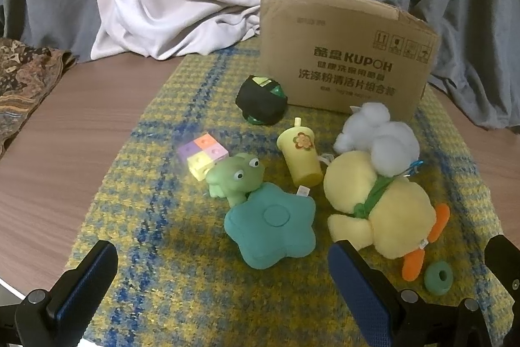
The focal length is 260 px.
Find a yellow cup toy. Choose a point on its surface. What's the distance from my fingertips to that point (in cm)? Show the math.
Where the fingertips would meet: at (222, 236), depth: about 13.1 cm
Yellow cup toy: at (296, 140), depth: about 25.5 cm
Ahead = object depth - fingertip depth = 25.5 - 13.1 = 12.4 cm
Right of the fingertips: about 7.5 cm
Down from the fingertips: about -6.3 cm
Total distance = sqrt(ahead^2 + right^2 + down^2) = sqrt(12.4^2 + 7.5^2 + (-6.3)^2) = 15.8 cm
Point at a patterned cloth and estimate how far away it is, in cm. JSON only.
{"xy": [184, 306], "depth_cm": 18.5}
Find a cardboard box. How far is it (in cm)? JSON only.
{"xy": [335, 51], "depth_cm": 27.0}
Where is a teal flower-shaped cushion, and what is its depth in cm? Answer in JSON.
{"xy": [271, 227], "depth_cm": 20.4}
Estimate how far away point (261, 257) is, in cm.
19.2
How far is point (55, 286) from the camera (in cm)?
6.8
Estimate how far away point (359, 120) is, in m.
0.246
